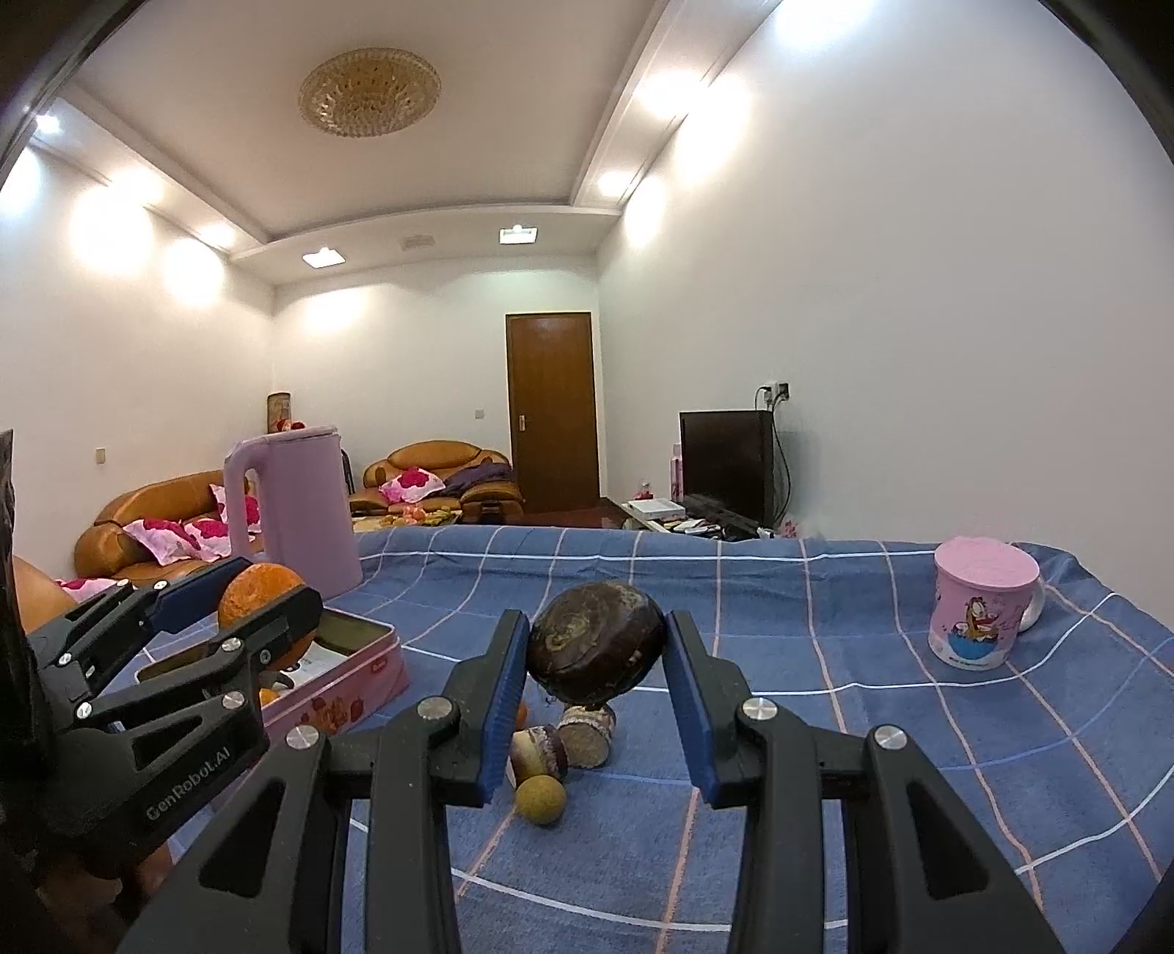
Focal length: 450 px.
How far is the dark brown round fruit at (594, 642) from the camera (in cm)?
11.7
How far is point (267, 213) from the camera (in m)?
2.389
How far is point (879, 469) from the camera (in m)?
1.171
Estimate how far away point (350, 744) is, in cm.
6.7
